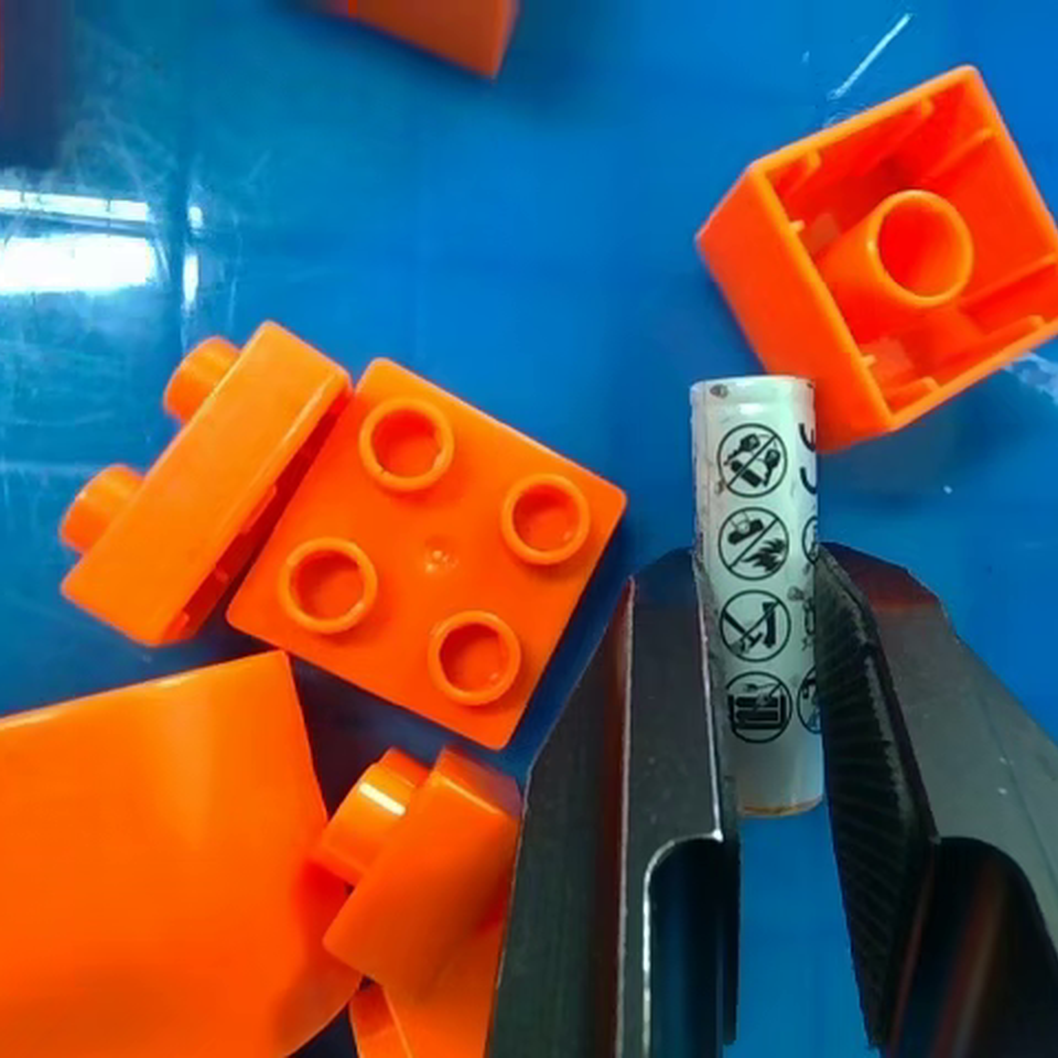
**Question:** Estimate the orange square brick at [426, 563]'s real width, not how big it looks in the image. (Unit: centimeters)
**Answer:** 3 centimeters.

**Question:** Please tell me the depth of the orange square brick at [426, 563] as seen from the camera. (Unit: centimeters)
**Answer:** 10 centimeters.

